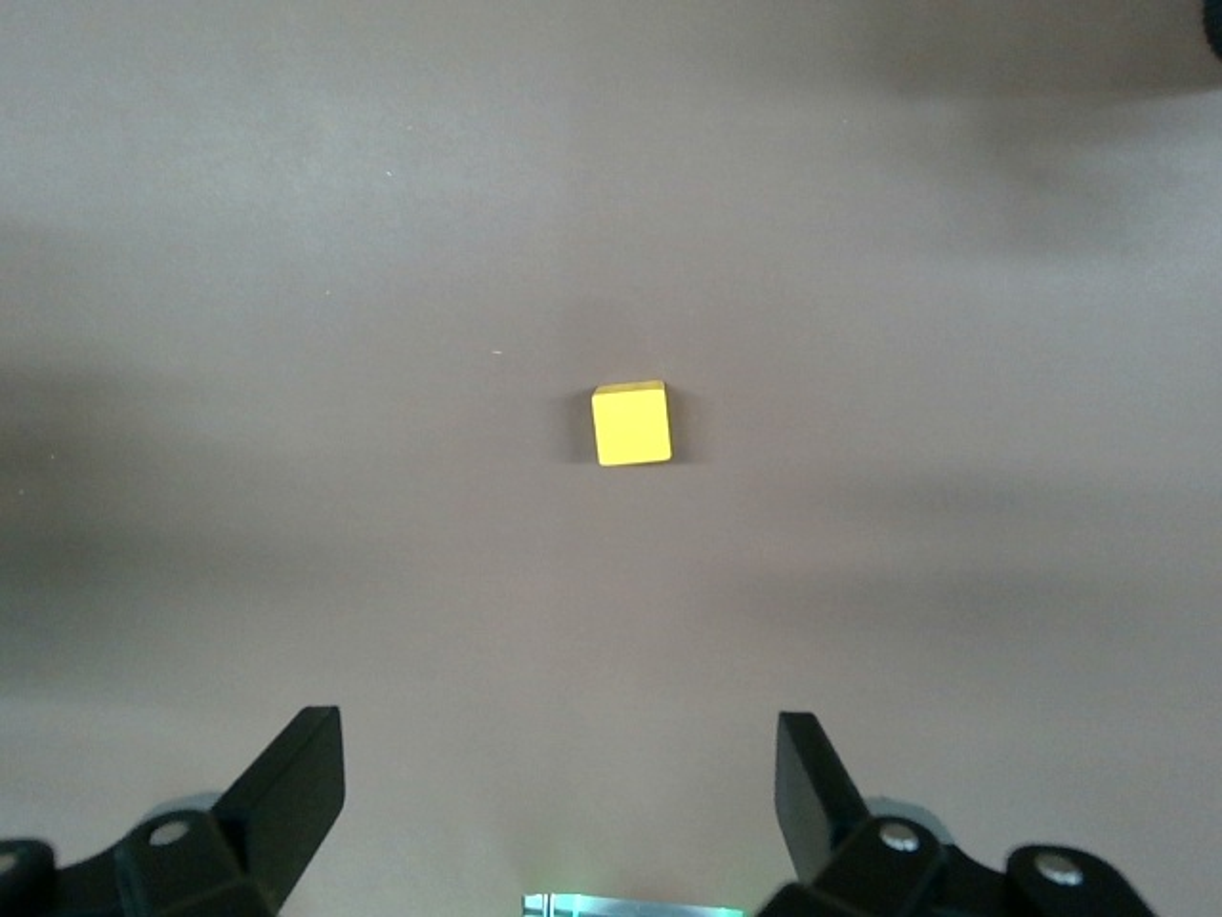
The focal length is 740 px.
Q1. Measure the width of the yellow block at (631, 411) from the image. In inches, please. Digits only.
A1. 1.9

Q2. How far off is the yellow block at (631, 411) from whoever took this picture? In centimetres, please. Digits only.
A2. 50.2

